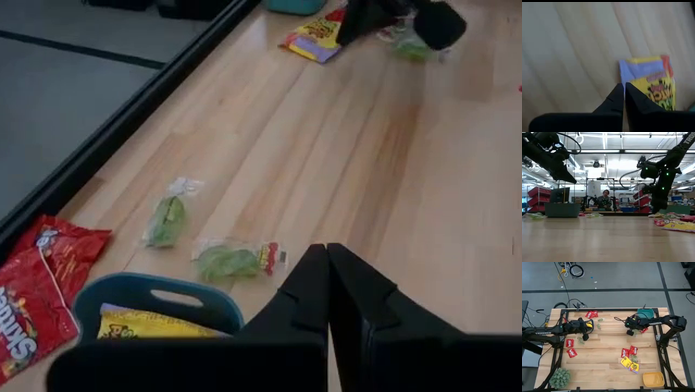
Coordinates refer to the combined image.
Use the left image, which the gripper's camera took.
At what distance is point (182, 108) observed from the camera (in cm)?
40.0

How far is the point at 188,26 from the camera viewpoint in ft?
7.534

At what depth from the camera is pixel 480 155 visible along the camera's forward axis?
30.6 centimetres

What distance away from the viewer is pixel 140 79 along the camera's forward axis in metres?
1.962

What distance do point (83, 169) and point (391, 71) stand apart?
1.128 feet

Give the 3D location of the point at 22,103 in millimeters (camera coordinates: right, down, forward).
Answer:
(-1260, -486, 1957)

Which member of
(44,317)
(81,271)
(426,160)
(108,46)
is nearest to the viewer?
(44,317)

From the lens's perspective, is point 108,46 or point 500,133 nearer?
point 500,133

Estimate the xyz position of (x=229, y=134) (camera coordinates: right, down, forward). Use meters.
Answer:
(-0.031, -0.063, 0.365)

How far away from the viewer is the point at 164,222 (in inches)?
11.55

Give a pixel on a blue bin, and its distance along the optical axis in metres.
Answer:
(161, 308), 0.212 metres

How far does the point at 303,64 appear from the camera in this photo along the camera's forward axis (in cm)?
42.7

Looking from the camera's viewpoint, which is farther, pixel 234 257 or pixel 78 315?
pixel 234 257

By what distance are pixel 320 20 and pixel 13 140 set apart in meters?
1.804

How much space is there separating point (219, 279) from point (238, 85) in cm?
24.3

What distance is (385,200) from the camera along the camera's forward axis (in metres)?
0.289

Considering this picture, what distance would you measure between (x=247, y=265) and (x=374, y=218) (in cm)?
10.9

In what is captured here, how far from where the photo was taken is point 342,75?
40.4cm
